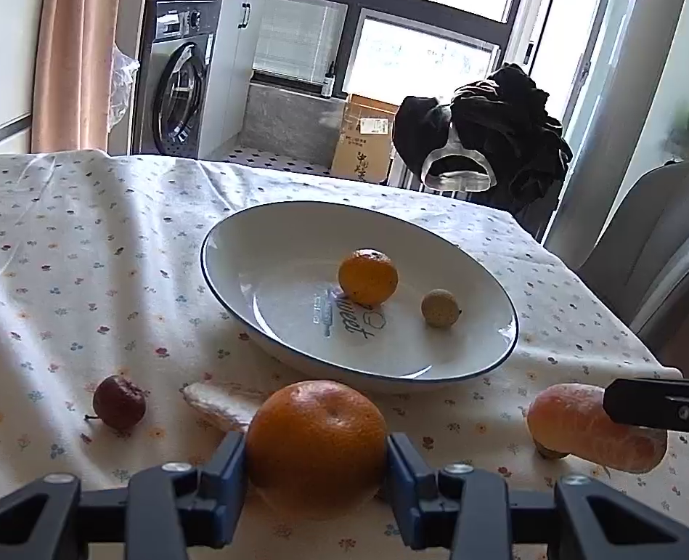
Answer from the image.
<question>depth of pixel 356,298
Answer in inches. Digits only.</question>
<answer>14.5</answer>
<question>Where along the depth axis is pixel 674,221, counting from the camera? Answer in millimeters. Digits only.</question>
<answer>1084</answer>
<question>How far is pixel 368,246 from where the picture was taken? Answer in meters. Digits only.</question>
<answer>0.423</answer>
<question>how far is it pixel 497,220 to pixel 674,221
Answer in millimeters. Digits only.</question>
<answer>748</answer>
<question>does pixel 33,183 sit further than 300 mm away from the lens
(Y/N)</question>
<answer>Y</answer>
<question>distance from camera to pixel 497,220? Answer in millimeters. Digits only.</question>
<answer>623</answer>
